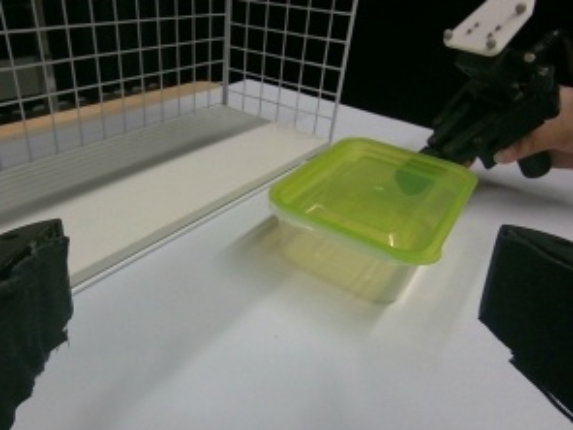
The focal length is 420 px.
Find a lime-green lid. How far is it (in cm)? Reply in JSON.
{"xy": [374, 192], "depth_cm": 33.0}
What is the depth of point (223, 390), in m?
0.207
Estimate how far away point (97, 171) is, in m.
0.361
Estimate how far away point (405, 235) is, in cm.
29.2
